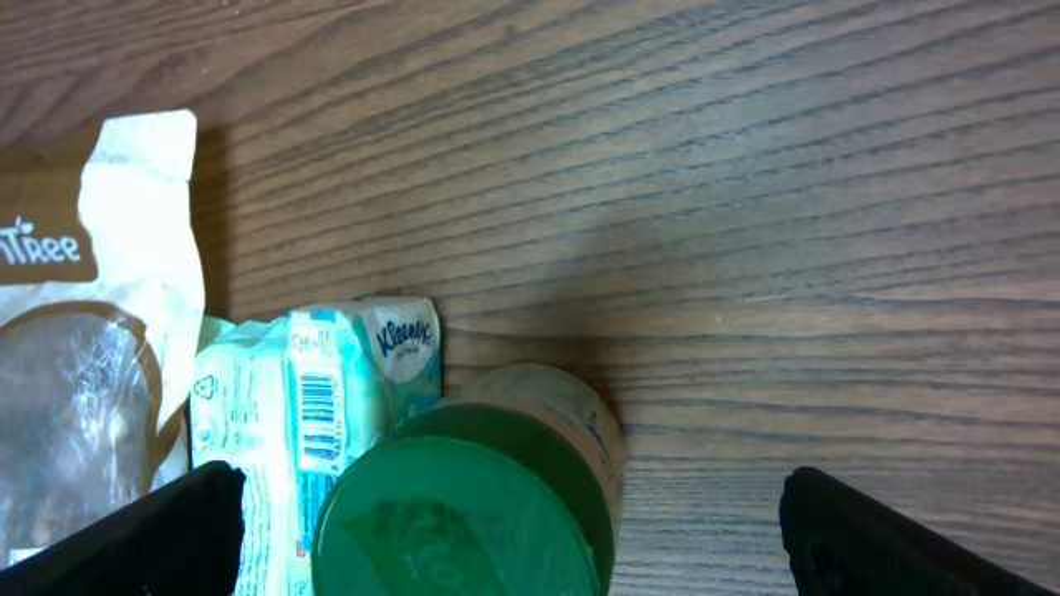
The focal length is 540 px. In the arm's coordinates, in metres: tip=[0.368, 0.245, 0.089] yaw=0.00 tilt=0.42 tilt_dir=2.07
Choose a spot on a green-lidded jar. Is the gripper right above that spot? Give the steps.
Green-lidded jar: at (469, 512)
Where the gripper would land: (544, 453)
Offset right in the image ≈ -0.014 m
Offset up in the image ≈ -0.010 m
Image right, in the arm's axes = (cos(yaw), sin(yaw)) = (cos(0.00), sin(0.00)) = (1.000, 0.000)
Image up, in the arm's axes = (-sin(yaw), cos(yaw)) = (0.000, 1.000)
Move = offset right * image right + offset up * image up = -0.014 * (1.000, 0.000) + (-0.010) * (0.000, 1.000) = (-0.014, -0.010) m
New position = tip + move = (0.368, 0.245) + (-0.014, -0.010) = (0.354, 0.235) m
Length of the move = sqrt((-0.014)^2 + (-0.010)^2) = 0.017 m
Lined up (within 0.02 m)? 0.017 < 0.02, so yes
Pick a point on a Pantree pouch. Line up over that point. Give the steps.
Pantree pouch: at (101, 270)
Where the gripper would land: (544, 453)
Offset right in the image ≈ -0.183 m
Offset up in the image ≈ 0.036 m
Image right, in the arm's axes = (cos(yaw), sin(yaw)) = (cos(0.00), sin(0.00)) = (1.000, 0.000)
Image up, in the arm's axes = (-sin(yaw), cos(yaw)) = (0.000, 1.000)
Move = offset right * image right + offset up * image up = -0.183 * (1.000, 0.000) + 0.036 * (0.000, 1.000) = (-0.183, 0.036) m
New position = tip + move = (0.368, 0.245) + (-0.183, 0.036) = (0.185, 0.281) m
Length of the move = sqrt((-0.183)^2 + 0.036^2) = 0.187 m
Already lined up (within 0.02 m)? 0.187 >= 0.02, so no
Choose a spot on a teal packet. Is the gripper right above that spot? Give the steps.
Teal packet: at (315, 379)
Where the gripper would land: (544, 453)
Offset right in the image ≈ -0.074 m
Offset up in the image ≈ 0.006 m
Image right, in the arm's axes = (cos(yaw), sin(yaw)) = (cos(0.00), sin(0.00)) = (1.000, 0.000)
Image up, in the arm's axes = (-sin(yaw), cos(yaw)) = (0.000, 1.000)
Move = offset right * image right + offset up * image up = -0.074 * (1.000, 0.000) + 0.006 * (0.000, 1.000) = (-0.074, 0.006) m
New position = tip + move = (0.368, 0.245) + (-0.074, 0.006) = (0.294, 0.251) m
Length of the move = sqrt((-0.074)^2 + 0.006^2) = 0.074 m
Lined up (within 0.02 m)? 0.074 >= 0.02, so no
